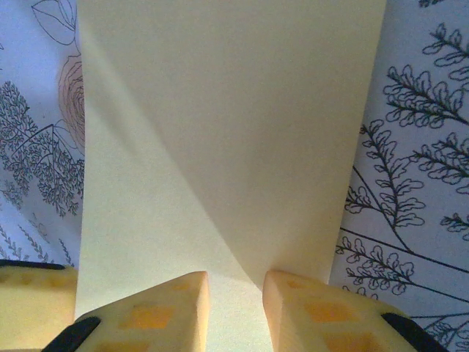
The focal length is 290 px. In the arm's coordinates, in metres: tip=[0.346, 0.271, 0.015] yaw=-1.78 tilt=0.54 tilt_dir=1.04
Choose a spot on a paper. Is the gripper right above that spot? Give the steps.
Paper: at (223, 106)
Going straight down, the gripper lands at: (245, 279)
Offset right in the picture ≈ -0.006 m
Offset up in the picture ≈ 0.057 m
Picture right, in the arm's axes = (cos(yaw), sin(yaw)) = (cos(-1.78), sin(-1.78)) = (-0.208, -0.978)
Picture up, in the arm's axes = (-sin(yaw), cos(yaw)) = (0.978, -0.208)
Move = offset right × picture right + offset up × picture up = -0.006 × (-0.208, -0.978) + 0.057 × (0.978, -0.208) = (0.057, -0.006) m
Target = tip + move = (0.346, 0.271) + (0.057, -0.006) = (0.403, 0.265) m
Length of the move = √(0.057² + (-0.006)²) = 0.057 m
Lined up (within 0.02 m)? 0.057 ≥ 0.02, so no
